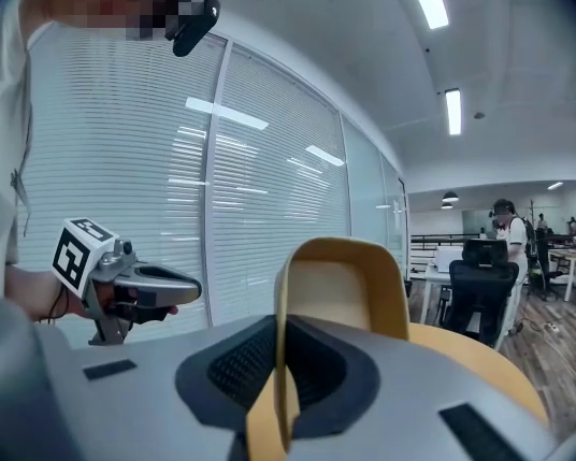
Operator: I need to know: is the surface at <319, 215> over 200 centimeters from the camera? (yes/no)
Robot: No.
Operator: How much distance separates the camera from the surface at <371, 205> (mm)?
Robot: Roughly 1713 millimeters from the viewpoint.
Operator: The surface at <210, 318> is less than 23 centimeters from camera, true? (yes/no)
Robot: No.
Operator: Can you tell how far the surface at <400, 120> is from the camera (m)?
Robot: Roughly 2.793 meters from the viewpoint.
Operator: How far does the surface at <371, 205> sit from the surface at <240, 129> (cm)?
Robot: They're about 155.6 centimeters apart.
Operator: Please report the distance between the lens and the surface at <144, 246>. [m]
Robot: Approximately 0.440 meters.
